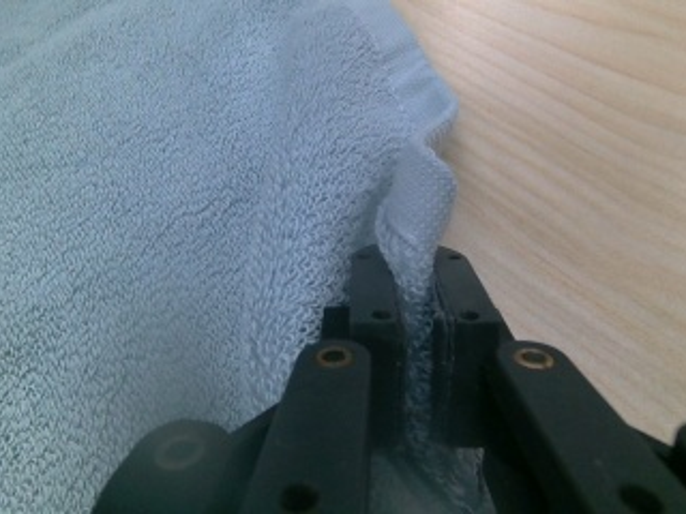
The estimated depth of the towel near <125, 215> from the camera is 6 in.
Comparing how far pixel <631, 103> and pixel <324, 240> are from the camera, the farther is pixel <631, 103>.
In camera coordinates, pixel <91, 392> has a depth of 5 in.
As for pixel <335, 206> and pixel <386, 382>, the farther away is pixel <335, 206>.
